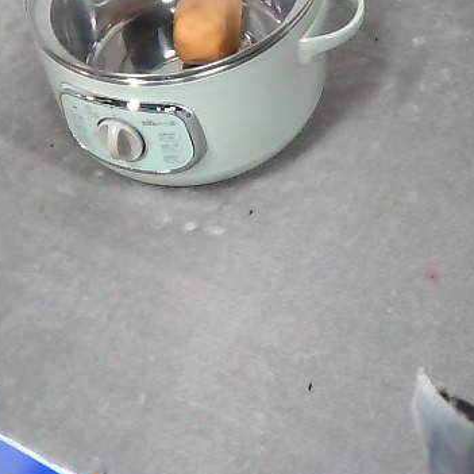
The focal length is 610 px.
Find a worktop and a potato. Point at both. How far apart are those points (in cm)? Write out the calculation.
Worktop: at (342, 293), depth ≈ 47.8 cm
Potato: at (207, 19), depth ≈ 50.9 cm
Offset across the image ≈ 25.1 cm
Depth offset = 50.9 - 47.8 = 3.1 cm
Straight-line distance = √(offset across the image² + depth offset²) = √(25.1² + 3.1²) = 25.3 cm
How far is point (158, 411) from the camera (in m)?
0.448
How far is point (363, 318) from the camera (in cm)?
46.6
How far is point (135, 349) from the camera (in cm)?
47.6
